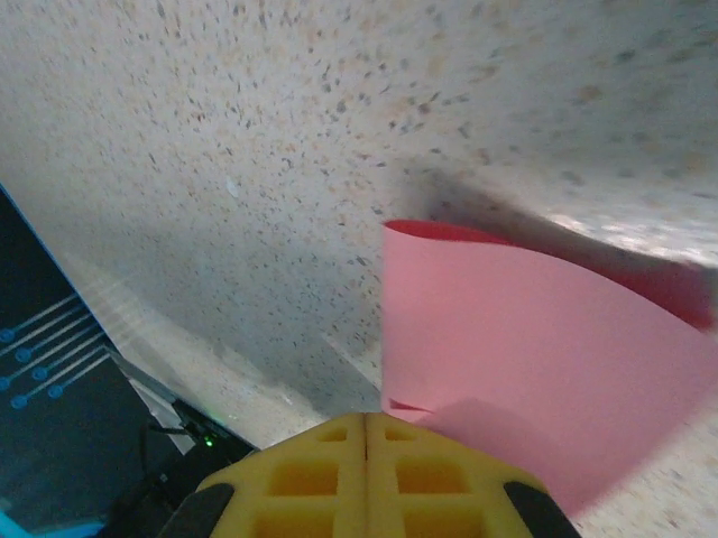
The curled pink sheet @ (526, 359) appears at a camera distance of 14 cm.
As the crow flies, the curled pink sheet @ (526, 359) to point (698, 367) is 4 cm.
Point (551, 371) and point (129, 119) are 22 cm apart.
Along the optical axis, point (47, 504) is offset behind point (698, 367) by 55 cm.
Point (551, 371) sits 14 cm from the camera.
Along the camera's viewing axis, point (620, 140) is 9 cm out.
The distance between the lens and point (129, 119) is 22 cm.
